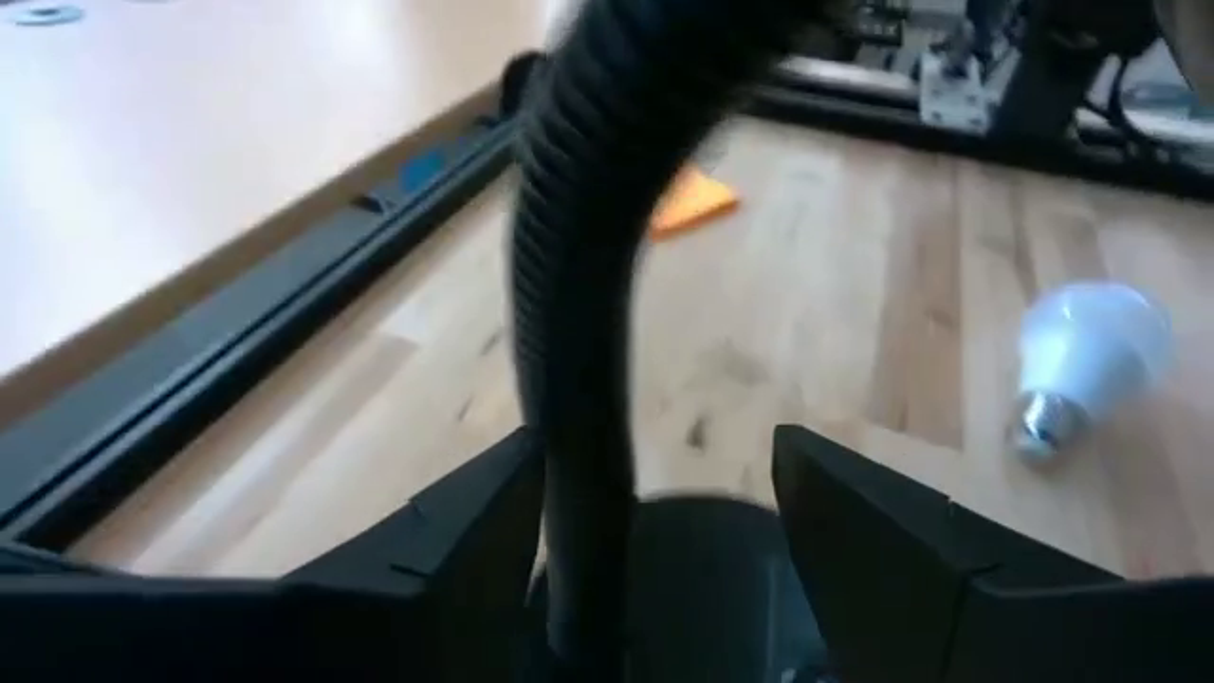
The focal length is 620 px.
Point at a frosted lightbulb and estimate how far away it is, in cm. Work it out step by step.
Location: (1093, 329)
Opposite edges: (1021, 395), (1152, 301)
Apparent span = √((1152 - 1021)² + (395 - 301)²) = 161 px
Real span ≈ 6.7 cm
Distance from the camera = focal length × real span / apparent span = 620 × 6.7 / 161 = 25.8 cm
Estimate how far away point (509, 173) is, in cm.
45.2
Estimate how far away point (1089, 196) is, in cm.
45.2
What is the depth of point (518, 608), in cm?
8.7
